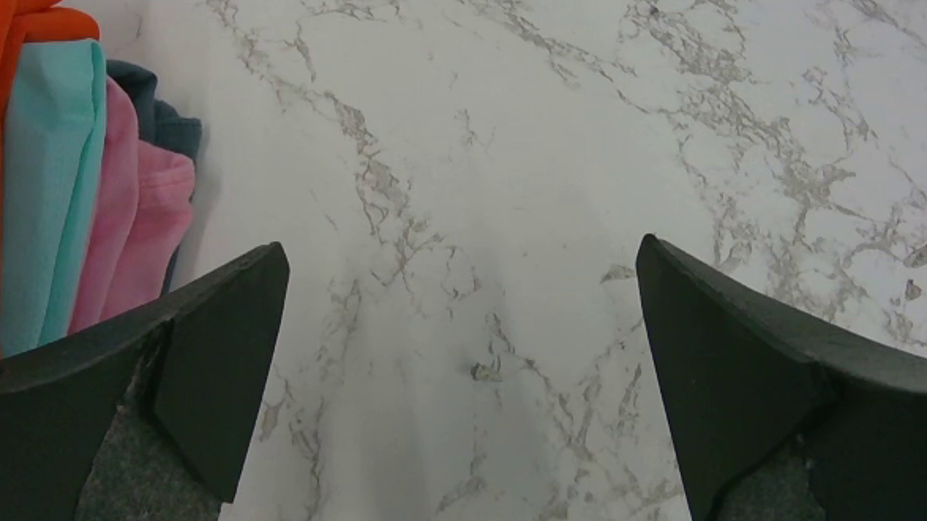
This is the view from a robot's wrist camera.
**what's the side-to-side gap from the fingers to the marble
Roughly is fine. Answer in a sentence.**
Centering the tool tip on the marble calls for a sideways translation of 10 mm right.

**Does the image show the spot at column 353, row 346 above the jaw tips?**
Nope.

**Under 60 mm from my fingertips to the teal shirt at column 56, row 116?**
Nope

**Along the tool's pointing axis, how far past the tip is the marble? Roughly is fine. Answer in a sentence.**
Projected onto the approach axis, the distance from the fingertips to the marble comes to 150 mm.

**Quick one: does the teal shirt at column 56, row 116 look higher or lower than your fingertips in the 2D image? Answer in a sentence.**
In the 2D image, the teal shirt at column 56, row 116 appears higher than the fingertips.

